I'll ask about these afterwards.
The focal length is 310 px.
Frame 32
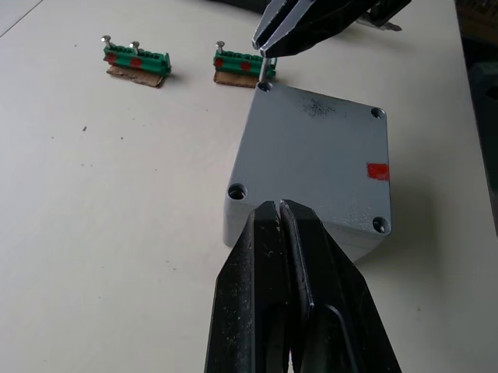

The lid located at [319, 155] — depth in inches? 5.8 inches.
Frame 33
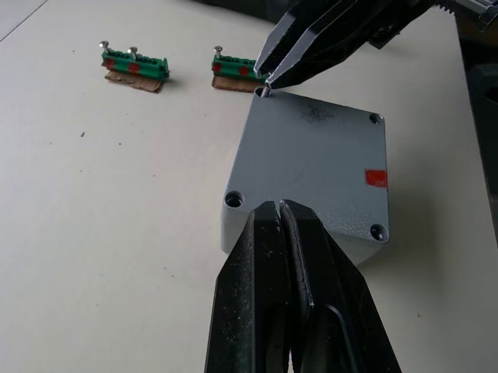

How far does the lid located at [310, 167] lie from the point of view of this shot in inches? 5.6 inches.
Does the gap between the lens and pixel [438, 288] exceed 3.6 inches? Yes.
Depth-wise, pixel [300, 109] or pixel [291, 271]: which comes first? Pixel [291, 271].
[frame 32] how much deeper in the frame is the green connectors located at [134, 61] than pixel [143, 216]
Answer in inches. 1.8 inches.
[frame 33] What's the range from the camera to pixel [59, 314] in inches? 5.9 inches.
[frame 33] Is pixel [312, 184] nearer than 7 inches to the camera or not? Yes.
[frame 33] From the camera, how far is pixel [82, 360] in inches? 5.6 inches.
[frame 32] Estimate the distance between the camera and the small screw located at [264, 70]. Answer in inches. 8.0 inches.
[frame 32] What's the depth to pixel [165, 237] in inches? 6.9 inches.
